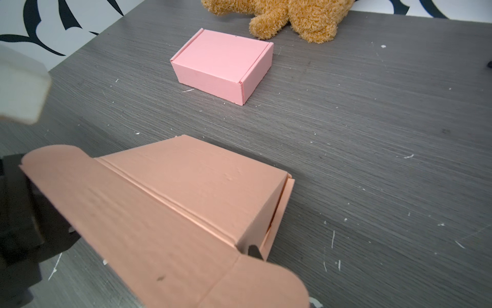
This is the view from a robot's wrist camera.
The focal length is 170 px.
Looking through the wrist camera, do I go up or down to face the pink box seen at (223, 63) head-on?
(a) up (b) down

(a)

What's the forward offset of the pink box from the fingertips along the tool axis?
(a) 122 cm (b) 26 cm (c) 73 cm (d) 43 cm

(b)

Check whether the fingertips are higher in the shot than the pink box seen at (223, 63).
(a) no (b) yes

(a)

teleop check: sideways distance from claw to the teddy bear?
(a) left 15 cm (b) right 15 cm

(b)

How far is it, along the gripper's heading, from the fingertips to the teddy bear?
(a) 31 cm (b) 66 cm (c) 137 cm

(a)

